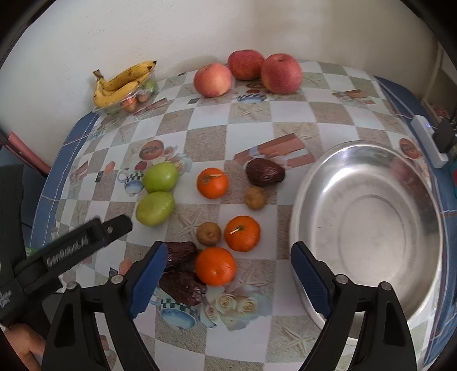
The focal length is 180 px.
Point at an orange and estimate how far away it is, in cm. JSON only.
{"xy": [214, 264], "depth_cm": 14.7}
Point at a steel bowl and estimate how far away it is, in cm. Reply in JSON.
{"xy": [365, 214], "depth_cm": 15.7}
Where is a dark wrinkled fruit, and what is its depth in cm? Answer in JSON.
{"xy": [262, 171], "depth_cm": 17.5}
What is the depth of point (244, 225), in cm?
15.9
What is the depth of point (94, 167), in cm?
29.2
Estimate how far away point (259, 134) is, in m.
0.223
